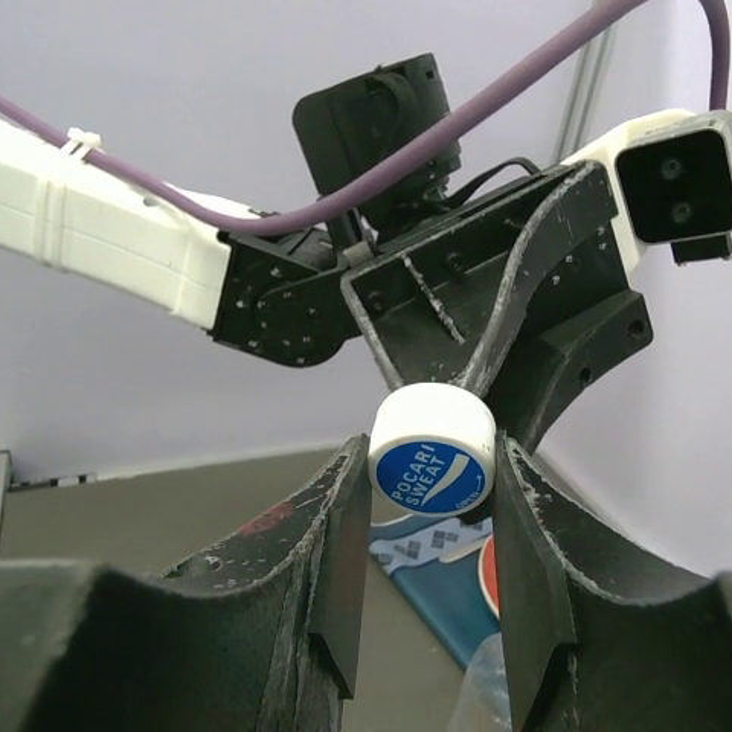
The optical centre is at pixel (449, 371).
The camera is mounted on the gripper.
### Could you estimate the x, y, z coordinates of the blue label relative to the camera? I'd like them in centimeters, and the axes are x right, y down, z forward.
[-0.5, 2.3, 13.3]

